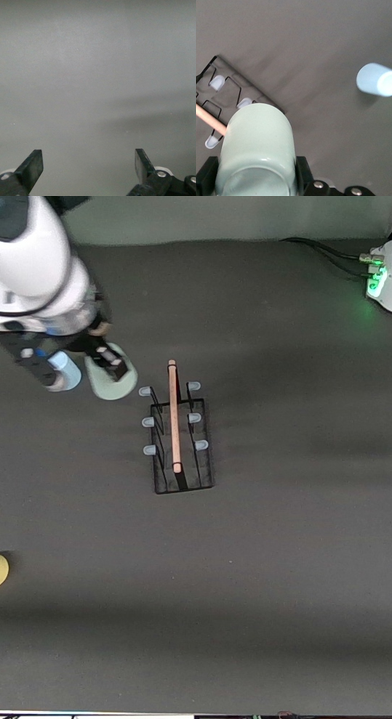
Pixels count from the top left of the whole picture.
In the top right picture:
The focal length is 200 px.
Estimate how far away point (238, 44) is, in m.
0.472
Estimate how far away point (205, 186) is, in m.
0.124
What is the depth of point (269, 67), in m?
0.490
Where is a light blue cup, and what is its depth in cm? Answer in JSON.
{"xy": [379, 80], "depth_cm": 43.1}
